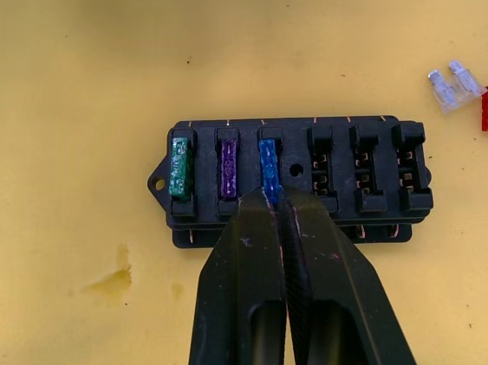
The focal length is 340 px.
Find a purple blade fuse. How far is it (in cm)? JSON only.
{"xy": [228, 167], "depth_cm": 13.3}
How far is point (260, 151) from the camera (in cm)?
12.9
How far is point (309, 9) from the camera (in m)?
0.160
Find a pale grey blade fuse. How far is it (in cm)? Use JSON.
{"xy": [447, 88], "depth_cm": 15.5}
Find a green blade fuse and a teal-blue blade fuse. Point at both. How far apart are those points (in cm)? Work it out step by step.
Green blade fuse: pixel (180, 167), depth ≈ 12.9 cm
Teal-blue blade fuse: pixel (268, 163), depth ≈ 12.2 cm
Difference across the image ≈ 3.3 cm
Depth difference = 12.9 - 12.2 = 0.7 cm
Total distance = √(difference across the image² + depth difference²) = √(3.3² + 0.7²) = 3.4 cm
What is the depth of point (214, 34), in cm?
15.8
